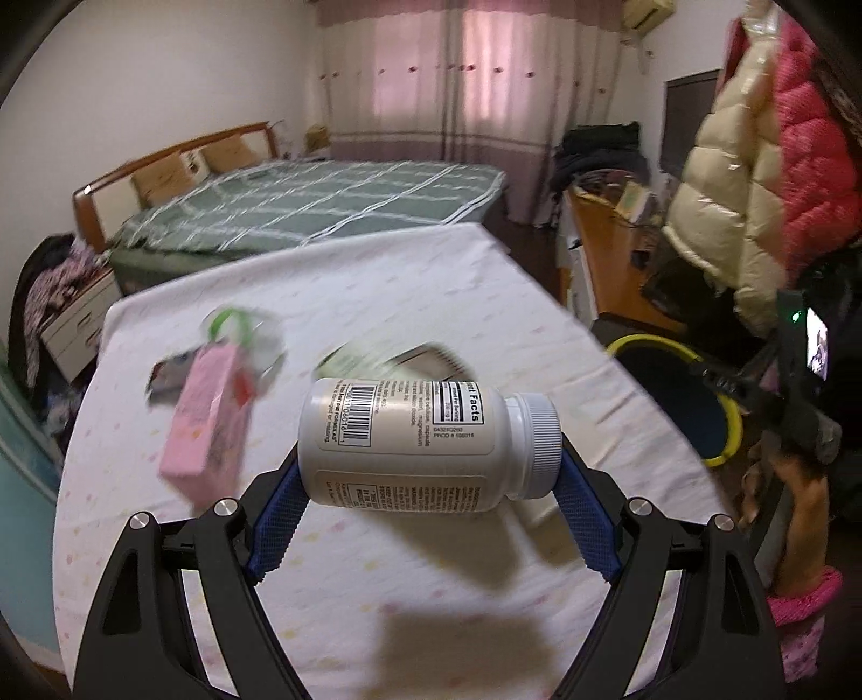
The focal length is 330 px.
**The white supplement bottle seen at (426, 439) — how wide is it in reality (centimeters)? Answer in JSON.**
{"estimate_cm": 4.3}

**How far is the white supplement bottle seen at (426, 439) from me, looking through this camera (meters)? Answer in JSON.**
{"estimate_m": 0.093}

